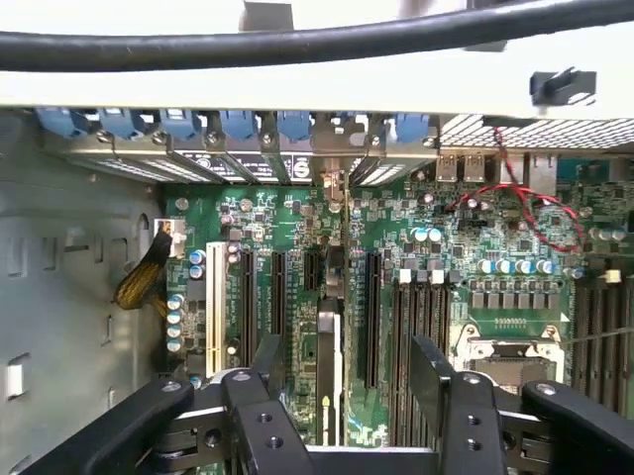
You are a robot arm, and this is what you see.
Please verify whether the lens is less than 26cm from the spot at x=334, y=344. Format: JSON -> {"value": true}
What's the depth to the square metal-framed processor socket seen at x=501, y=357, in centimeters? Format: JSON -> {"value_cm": 26.1}
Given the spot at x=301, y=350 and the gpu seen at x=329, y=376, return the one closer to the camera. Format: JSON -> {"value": "gpu seen at x=329, y=376"}
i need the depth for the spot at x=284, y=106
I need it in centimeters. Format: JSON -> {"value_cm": 10.5}
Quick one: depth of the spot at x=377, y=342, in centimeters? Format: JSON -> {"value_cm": 25.6}
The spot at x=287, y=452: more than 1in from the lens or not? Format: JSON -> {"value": true}
